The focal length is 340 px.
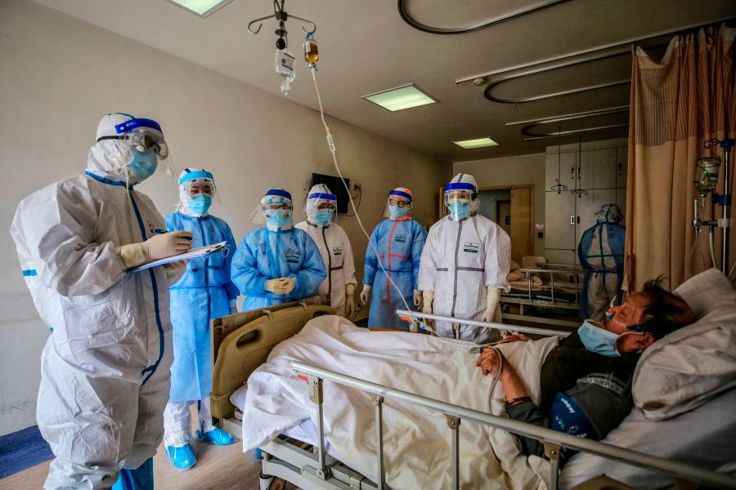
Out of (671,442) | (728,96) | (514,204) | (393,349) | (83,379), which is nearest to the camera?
(671,442)

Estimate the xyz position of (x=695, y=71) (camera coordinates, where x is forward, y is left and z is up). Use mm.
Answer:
(2387, -2297, 1219)

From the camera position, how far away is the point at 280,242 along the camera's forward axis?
8.54 feet

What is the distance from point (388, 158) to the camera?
6.22 m

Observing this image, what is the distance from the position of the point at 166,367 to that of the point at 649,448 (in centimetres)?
188

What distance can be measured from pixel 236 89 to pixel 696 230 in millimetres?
4173

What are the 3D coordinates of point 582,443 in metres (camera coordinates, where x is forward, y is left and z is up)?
(0.90, -0.57, -0.53)

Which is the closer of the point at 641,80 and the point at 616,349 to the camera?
the point at 616,349

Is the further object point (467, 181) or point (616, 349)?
point (467, 181)

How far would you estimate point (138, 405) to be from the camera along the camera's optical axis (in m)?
1.52

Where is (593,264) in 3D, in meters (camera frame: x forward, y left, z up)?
(3.97, -2.63, -0.22)

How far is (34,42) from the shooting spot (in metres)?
2.37

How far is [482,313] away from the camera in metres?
2.76

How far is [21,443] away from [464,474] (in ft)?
9.92

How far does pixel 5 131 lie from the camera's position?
2270 mm

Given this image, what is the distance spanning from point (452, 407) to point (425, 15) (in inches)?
107

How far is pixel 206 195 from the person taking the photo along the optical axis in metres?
2.44

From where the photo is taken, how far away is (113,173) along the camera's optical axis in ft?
4.91

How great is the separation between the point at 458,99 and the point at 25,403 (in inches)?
197

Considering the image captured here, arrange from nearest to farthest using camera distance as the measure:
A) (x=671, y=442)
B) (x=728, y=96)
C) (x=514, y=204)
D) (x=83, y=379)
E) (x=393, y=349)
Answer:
(x=671, y=442) → (x=83, y=379) → (x=393, y=349) → (x=728, y=96) → (x=514, y=204)

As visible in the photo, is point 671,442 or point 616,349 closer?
point 671,442

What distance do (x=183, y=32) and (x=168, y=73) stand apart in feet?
1.63

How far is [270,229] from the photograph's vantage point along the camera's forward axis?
2.62 meters
